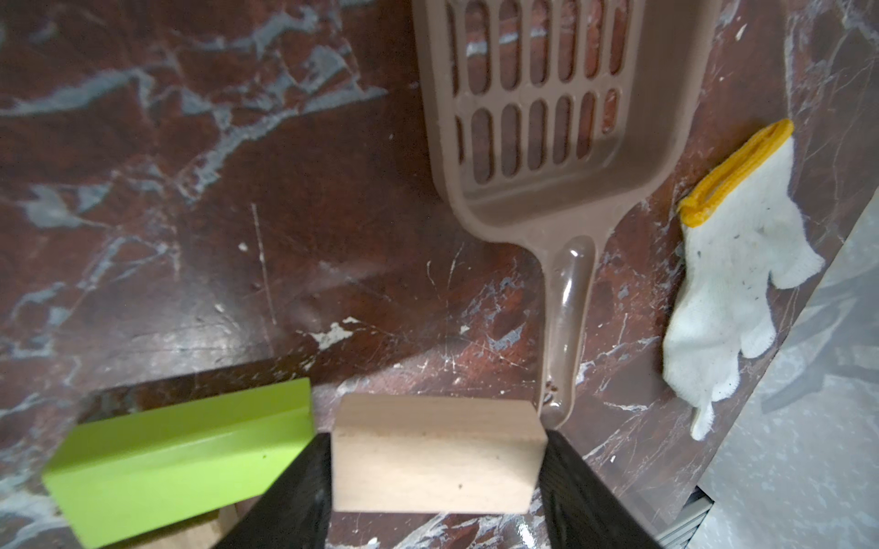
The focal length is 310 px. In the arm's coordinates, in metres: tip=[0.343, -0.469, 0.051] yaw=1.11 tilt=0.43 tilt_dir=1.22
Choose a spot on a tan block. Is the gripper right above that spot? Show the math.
Tan block: pixel (429, 428)
Going straight down, the gripper lands at: (437, 447)
Gap right in the image ≈ -0.004 m
Gap up in the image ≈ 0.014 m
Image right, in the arm's axes = (cos(yaw), sin(yaw)) = (cos(1.11), sin(1.11)) = (0.445, 0.896)
Image up, in the arm's axes = (-sin(yaw), cos(yaw)) = (-0.896, 0.445)
Move = gap right × image right + gap up × image up = -0.004 × (0.445, 0.896) + 0.014 × (-0.896, 0.445) = (-0.014, 0.003) m
Goal = tip + move = (0.343, -0.469) + (-0.014, 0.003) = (0.329, -0.466) m
Distance to move = √((-0.014)² + 0.003²) = 0.014 m
Lined up (within 0.02 m)? 0.014 < 0.02, so yes
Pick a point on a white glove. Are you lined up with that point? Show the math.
White glove: pixel (742, 266)
Going straight down, the gripper lands at: (437, 447)
Gap right in the image ≈ 0.201 m
Gap up in the image ≈ 0.015 m
Image right, in the arm's axes = (cos(yaw), sin(yaw)) = (cos(1.11), sin(1.11)) = (0.445, 0.896)
Image up, in the arm's axes = (-sin(yaw), cos(yaw)) = (-0.896, 0.445)
Move = gap right × image right + gap up × image up = 0.201 × (0.445, 0.896) + 0.015 × (-0.896, 0.445) = (0.076, 0.187) m
Goal = tip + move = (0.343, -0.469) + (0.076, 0.187) = (0.419, -0.282) m
Distance to move = √(0.076² + 0.187²) = 0.202 m
Lined up (within 0.02 m)? 0.202 ≥ 0.02, so no
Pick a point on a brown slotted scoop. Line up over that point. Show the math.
Brown slotted scoop: pixel (548, 142)
Going straight down, the gripper lands at: (437, 447)
Gap right in the image ≈ 0.057 m
Gap up in the image ≈ 0.079 m
Image right, in the arm's axes = (cos(yaw), sin(yaw)) = (cos(1.11), sin(1.11)) = (0.445, 0.896)
Image up, in the arm's axes = (-sin(yaw), cos(yaw)) = (-0.896, 0.445)
Move = gap right × image right + gap up × image up = 0.057 × (0.445, 0.896) + 0.079 × (-0.896, 0.445) = (-0.045, 0.086) m
Goal = tip + move = (0.343, -0.469) + (-0.045, 0.086) = (0.298, -0.383) m
Distance to move = √((-0.045)² + 0.086²) = 0.097 m
Already lined up (within 0.02 m)? 0.097 ≥ 0.02, so no
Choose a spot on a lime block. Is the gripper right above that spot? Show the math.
Lime block: pixel (181, 456)
Going straight down, the gripper lands at: (437, 447)
Gap right in the image ≈ -0.067 m
Gap up in the image ≈ 0.008 m, after correcting for the viewing angle (in raw pixels, the point is below the landing spot)
Image right, in the arm's axes = (cos(yaw), sin(yaw)) = (cos(1.11), sin(1.11)) = (0.445, 0.896)
Image up, in the arm's axes = (-sin(yaw), cos(yaw)) = (-0.896, 0.445)
Move = gap right × image right + gap up × image up = -0.067 × (0.445, 0.896) + 0.008 × (-0.896, 0.445) = (-0.037, -0.056) m
Goal = tip + move = (0.343, -0.469) + (-0.037, -0.056) = (0.306, -0.525) m
Distance to move = √((-0.037)² + (-0.056)²) = 0.067 m
Lined up (within 0.02 m)? 0.067 ≥ 0.02, so no
